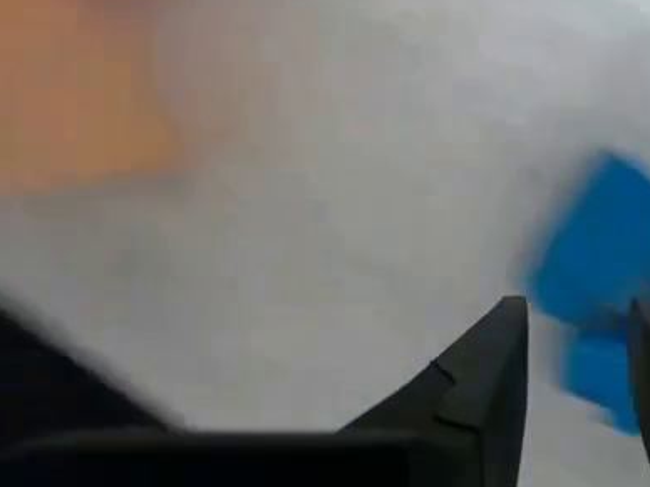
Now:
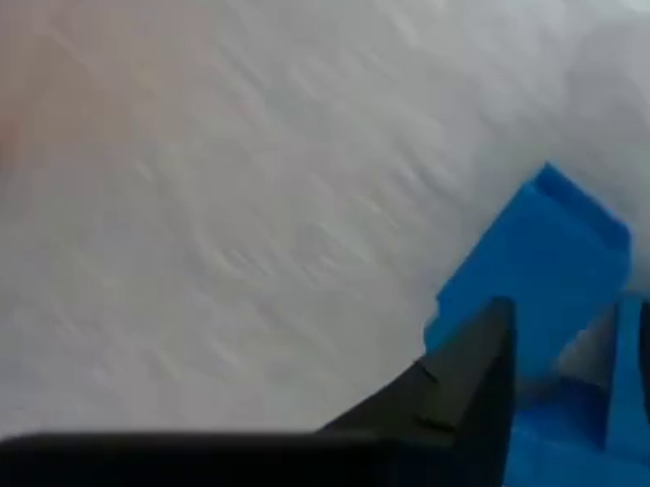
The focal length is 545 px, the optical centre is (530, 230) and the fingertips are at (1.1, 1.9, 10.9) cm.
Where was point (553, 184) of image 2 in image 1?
[619, 171]
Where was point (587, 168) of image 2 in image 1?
[639, 147]
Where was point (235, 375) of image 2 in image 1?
[361, 331]
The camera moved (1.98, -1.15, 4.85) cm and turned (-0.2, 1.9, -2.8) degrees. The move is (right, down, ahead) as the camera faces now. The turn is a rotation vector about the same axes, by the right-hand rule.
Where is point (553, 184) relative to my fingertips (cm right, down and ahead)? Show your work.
Same point in image 1: (619, 171)
Lens distortion: small
Corrected for the turn = (619, 171) rotated by (0.2, -1.9, 2.8) degrees = (603, 173)
Disparity in x = 603 - 553 = 50 px
Pixels from centre = 603 - 530 = 73 px
Depth = (focal length × move right - pixels from centre × move ahead) / disparity = (545 × 1.98 - 73 × 4.85) / 50 = (1079.1 - 354.05) / 50 = 725.05 / 50 = 14.5 cm
Right of the camera = (x - centre x) × depth / focal length = (553 - 530) × 14.5 / 545 = 0.6 cm
Down from the camera = (y - centre y) × depth / focal length = (184 - 230) × 14.5 / 545 = -1.2 cm
From the fingertips = (right, down, depth) - fingertips = (0.6, -1.2, 14.5) - (1.1, 1.9, 10.9) = (-0.5, -3.1, 3.6) cm
Would the fingertips close on that exact spot? no
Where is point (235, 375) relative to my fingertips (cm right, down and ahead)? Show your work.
Same point in image 1: (361, 331)
Lens distortion: small
Corrected for the turn = (361, 331) rotated by (0.2, -1.9, 2.8) degrees = (336, 321)
Disparity in x = 336 - 235 = 101 px
Pixels from centre = 336 - 530 = -194 px
Depth = (focal length × move right - pixels from centre × move ahead) / disparity = (545 × 1.98 - (-194) × 4.85) / 101 = (1079.1 - (-940.9)) / 101 = 2020 / 101 = 20.0 cm
Right of the camera ≈ -11.0 cm
Down from the camera ≈ 5.4 cm
From the fingertips = (right, down, depth) - fingertips = (-11.0, 5.4, 20.0) - (1.1, 1.9, 10.9) = (-12.1, 3.5, 9.1) cm
Would the fingertips close on that exact spot? no
